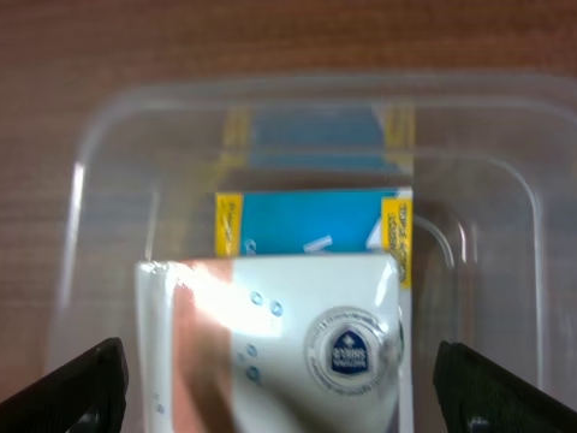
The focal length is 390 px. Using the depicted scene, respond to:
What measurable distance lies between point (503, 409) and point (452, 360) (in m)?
0.019

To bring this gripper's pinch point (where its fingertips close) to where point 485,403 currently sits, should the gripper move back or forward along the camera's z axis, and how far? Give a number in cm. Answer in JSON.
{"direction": "back", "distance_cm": 2.2}

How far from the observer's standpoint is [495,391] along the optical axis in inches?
2.73

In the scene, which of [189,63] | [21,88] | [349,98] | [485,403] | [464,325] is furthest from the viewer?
[21,88]

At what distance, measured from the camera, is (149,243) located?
20.6 centimetres

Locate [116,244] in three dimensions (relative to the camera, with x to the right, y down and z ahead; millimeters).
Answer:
(-93, 15, 210)

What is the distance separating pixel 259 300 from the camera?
0.110 m

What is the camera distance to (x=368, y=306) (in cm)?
10.5

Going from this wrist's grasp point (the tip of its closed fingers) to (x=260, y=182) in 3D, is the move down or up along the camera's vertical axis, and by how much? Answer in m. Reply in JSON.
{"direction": "up", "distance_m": 0.052}

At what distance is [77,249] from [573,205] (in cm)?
24.7

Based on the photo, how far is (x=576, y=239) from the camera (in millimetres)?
168

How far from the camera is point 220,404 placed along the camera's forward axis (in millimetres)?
108

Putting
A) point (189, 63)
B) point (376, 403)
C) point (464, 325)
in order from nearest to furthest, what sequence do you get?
point (376, 403) → point (464, 325) → point (189, 63)

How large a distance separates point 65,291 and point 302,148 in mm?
150

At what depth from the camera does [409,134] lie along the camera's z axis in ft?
0.616

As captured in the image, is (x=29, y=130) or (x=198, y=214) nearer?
(x=198, y=214)

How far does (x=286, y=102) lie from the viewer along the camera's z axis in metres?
0.202

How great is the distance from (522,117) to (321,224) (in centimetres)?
11.1

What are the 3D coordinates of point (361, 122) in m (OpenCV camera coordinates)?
(0.036, -0.047, 0.193)

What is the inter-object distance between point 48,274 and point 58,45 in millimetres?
139

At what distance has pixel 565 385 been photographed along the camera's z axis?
6.34 inches

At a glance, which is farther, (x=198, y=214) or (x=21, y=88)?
(x=21, y=88)

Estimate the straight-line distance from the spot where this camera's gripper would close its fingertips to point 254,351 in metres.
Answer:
0.017

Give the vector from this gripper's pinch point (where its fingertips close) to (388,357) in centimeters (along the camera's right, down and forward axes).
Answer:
(2.6, 0.3, 0.8)

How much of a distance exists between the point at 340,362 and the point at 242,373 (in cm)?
2.8

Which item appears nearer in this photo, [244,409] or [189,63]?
[244,409]

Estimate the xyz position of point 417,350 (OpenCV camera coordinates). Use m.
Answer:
(0.058, 0.060, 0.174)
